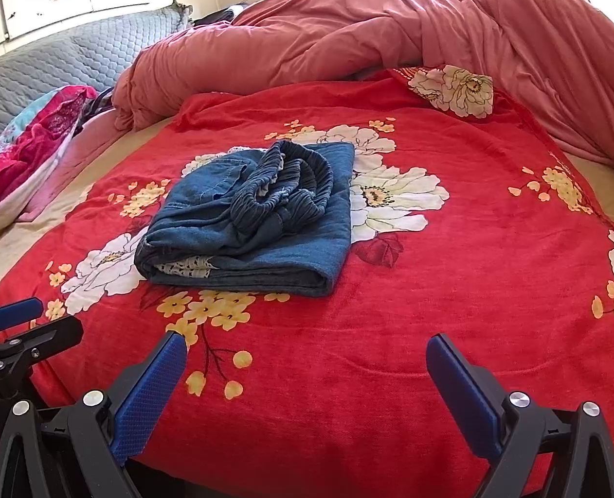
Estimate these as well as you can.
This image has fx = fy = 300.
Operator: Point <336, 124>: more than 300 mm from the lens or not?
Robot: Yes.
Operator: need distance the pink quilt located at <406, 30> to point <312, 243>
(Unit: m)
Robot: 0.510 m.
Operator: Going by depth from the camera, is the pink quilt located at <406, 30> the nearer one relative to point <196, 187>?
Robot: No.
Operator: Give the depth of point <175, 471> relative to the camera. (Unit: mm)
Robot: 156 mm.
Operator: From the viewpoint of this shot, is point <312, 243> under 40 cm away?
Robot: Yes.
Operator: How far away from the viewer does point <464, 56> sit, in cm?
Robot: 43.2 cm.
